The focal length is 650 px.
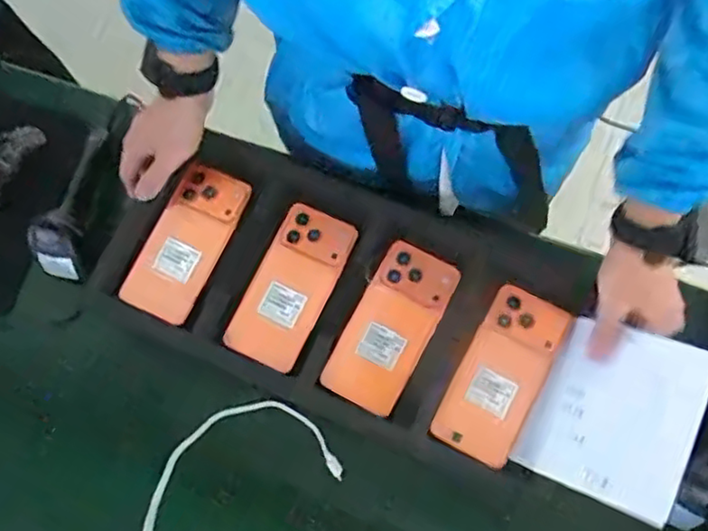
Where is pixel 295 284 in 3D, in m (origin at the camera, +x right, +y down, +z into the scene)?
(-0.059, 0.019, 0.656)

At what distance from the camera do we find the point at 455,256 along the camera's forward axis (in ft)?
2.144

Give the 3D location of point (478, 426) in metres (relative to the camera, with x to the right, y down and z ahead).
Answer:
(0.116, 0.150, 0.607)

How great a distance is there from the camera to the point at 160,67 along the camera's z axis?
2.009ft

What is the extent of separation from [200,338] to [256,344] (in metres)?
0.055

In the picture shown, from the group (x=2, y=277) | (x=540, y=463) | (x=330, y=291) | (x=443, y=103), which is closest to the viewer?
(x=443, y=103)

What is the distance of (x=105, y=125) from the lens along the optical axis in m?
0.776

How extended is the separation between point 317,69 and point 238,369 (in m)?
0.291

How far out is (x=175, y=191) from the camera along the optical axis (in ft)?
2.246

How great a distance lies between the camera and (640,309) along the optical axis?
55.8cm

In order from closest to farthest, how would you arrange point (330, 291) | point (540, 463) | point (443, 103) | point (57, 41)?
point (443, 103)
point (540, 463)
point (330, 291)
point (57, 41)

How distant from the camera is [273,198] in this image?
26.76 inches

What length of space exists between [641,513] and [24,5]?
1.920m

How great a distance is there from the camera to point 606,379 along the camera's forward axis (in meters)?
0.585

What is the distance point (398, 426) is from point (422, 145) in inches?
10.35

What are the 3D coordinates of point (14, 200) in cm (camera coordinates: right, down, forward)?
(-38.8, -7.5, 74.5)

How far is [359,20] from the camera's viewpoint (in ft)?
1.341

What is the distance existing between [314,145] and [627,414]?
15.45 inches

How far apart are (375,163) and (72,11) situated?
1.646 metres

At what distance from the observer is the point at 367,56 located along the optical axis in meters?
0.460

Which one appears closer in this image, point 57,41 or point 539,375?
point 539,375

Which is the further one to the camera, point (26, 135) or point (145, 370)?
point (26, 135)
